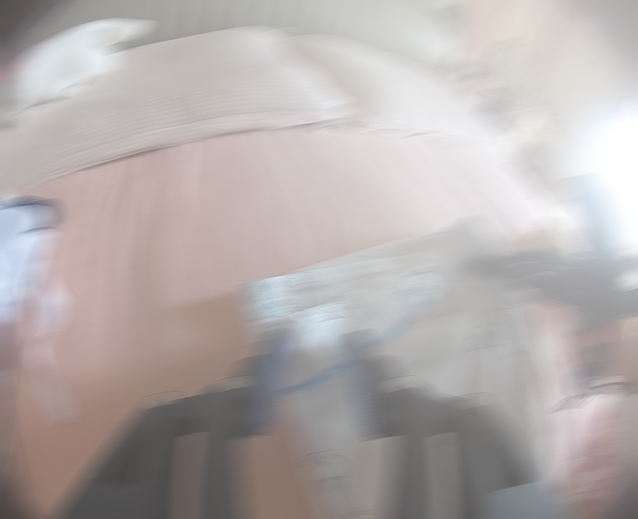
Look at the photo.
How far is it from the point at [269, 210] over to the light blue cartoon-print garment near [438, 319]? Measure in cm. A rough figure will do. ~15 centimetres
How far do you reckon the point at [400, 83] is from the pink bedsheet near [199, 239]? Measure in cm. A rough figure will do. ~51 centimetres
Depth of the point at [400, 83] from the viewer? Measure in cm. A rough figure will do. ~38 centimetres
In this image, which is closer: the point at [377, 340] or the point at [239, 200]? the point at [377, 340]
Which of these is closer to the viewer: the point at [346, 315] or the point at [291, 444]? the point at [291, 444]
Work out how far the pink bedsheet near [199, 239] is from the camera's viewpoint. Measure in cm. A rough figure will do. ~16 centimetres
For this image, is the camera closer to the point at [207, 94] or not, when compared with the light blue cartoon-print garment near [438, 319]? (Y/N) N
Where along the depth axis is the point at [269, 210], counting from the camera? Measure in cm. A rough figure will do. ~19 centimetres
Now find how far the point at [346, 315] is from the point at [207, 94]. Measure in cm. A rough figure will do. ~28 centimetres
